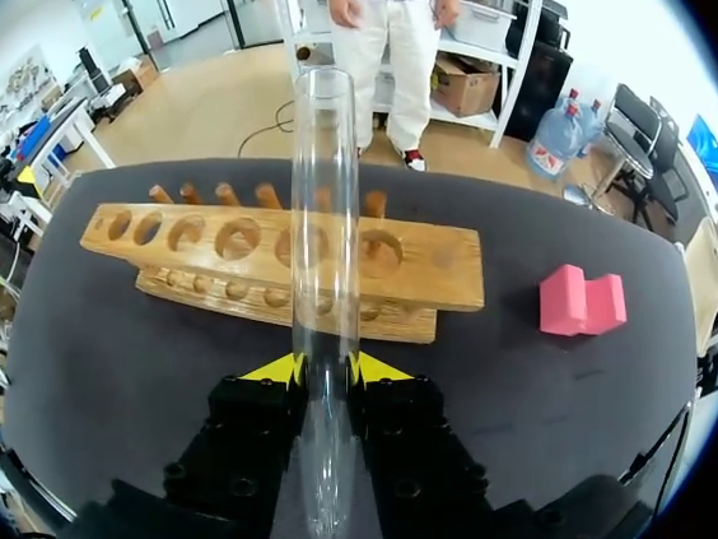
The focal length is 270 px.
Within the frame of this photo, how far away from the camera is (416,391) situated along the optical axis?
7.7 centimetres

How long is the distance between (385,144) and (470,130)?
577 mm

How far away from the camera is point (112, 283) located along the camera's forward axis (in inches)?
7.18

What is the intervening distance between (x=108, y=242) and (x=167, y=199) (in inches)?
2.12

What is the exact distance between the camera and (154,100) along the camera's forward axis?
1810 millimetres

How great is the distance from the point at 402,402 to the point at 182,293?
0.175 m

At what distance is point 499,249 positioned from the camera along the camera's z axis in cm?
20.4

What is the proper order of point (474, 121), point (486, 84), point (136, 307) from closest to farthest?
1. point (136, 307)
2. point (486, 84)
3. point (474, 121)

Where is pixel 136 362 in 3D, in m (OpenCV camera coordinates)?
(-0.180, 0.080, 0.156)

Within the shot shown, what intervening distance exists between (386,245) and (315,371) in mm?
57

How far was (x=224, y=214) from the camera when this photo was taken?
11.3 cm

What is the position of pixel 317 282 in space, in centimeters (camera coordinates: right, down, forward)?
(-1.4, 0.4, 9.1)

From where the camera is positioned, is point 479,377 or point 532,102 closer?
point 479,377

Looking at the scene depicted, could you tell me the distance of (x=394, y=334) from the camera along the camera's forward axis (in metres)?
0.164

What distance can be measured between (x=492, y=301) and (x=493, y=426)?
93 mm

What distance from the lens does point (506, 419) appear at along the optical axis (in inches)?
5.84

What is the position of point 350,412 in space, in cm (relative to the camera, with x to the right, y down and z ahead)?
(-0.2, 5.2, 8.9)

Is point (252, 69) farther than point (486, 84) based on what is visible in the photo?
Yes

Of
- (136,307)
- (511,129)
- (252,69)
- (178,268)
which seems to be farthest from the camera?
(252,69)

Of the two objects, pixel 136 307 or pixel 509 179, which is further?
pixel 509 179

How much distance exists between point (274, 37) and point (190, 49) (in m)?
1.330

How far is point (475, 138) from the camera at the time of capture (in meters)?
1.363

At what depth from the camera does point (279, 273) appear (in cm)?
9.8
